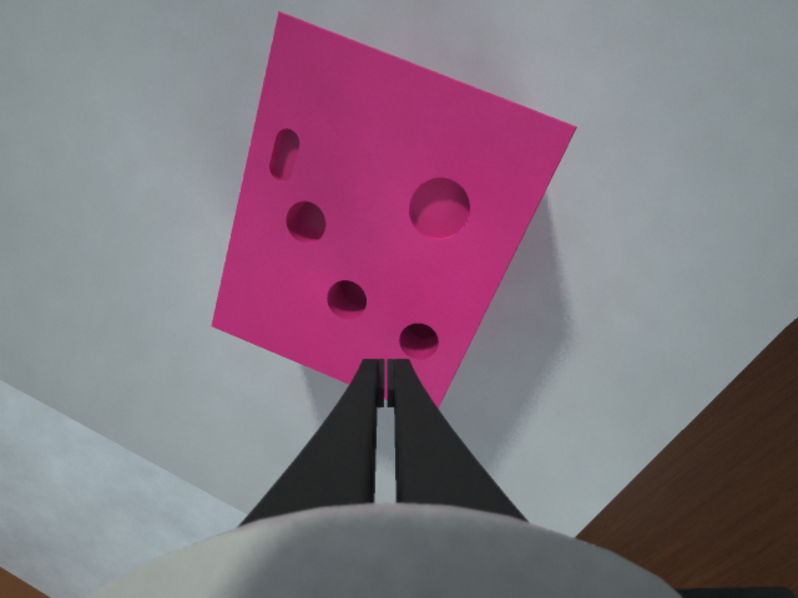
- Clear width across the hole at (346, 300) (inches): 0.6 in
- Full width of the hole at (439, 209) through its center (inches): 0.8 in
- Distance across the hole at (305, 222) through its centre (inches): 0.6 in
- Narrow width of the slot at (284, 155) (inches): 0.3 in
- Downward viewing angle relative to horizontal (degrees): 71°
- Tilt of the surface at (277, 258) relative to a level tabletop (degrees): 0°
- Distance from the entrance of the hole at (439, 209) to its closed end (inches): 0.2 in
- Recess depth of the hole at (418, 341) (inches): 0.8 in
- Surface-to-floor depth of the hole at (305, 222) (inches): 0.4 in
